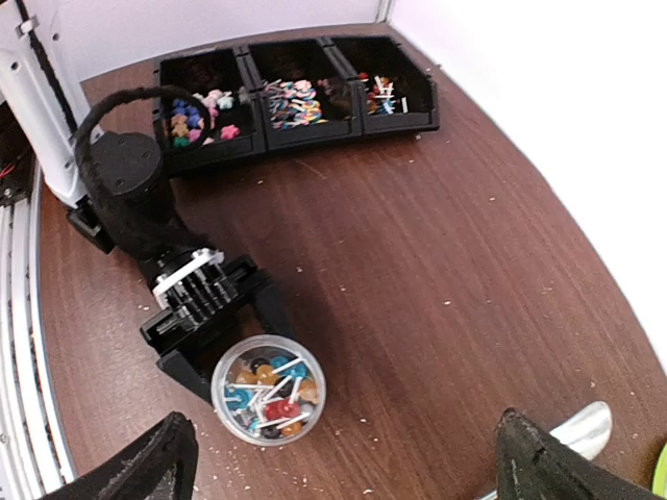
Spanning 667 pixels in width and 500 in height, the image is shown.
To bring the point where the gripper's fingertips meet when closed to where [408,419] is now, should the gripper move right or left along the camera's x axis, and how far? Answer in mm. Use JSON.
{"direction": "right", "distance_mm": 62}

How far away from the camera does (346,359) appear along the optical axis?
12.52 inches

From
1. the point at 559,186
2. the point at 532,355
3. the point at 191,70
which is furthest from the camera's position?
the point at 559,186

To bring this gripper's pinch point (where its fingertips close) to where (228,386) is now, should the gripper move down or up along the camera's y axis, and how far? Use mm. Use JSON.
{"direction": "down", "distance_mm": 39}

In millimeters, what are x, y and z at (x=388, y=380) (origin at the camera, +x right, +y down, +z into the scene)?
(46, 124, 312)

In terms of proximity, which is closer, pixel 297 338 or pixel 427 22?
pixel 297 338

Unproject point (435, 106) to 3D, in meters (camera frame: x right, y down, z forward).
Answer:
(0.132, -0.192, 0.445)

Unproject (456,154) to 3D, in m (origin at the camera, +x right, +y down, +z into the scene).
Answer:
(0.171, -0.135, 0.481)

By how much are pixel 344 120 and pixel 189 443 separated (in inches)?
15.60

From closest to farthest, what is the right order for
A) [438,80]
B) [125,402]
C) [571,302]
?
[125,402] < [571,302] < [438,80]

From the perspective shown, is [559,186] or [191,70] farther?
[559,186]

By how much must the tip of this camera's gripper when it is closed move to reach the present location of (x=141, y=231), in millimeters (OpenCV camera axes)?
(-137, -66, 125)

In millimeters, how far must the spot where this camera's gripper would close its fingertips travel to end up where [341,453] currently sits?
221

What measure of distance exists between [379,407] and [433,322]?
0.104m

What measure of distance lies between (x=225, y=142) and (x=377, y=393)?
307mm

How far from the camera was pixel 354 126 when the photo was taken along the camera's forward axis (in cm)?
41.7

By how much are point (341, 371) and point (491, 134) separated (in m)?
0.443

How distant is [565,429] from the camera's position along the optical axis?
0.257 m

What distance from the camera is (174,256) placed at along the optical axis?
0.252 metres

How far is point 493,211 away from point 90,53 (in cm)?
73.2

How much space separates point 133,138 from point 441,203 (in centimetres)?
34.9

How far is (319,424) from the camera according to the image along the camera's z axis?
0.284m

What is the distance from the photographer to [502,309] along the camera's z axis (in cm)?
36.7

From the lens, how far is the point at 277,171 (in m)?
0.415

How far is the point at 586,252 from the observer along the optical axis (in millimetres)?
433

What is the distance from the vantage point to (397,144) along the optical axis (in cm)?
47.1
